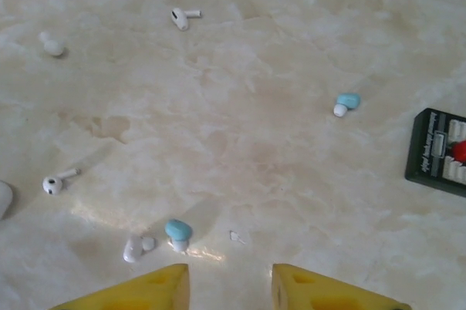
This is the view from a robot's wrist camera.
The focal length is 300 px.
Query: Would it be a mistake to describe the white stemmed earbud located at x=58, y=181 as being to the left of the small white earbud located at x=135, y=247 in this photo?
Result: no
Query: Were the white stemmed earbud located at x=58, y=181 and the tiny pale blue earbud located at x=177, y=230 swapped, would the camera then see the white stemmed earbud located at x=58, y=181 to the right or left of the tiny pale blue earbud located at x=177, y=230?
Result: right
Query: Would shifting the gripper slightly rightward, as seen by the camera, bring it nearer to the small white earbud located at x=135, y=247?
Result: no
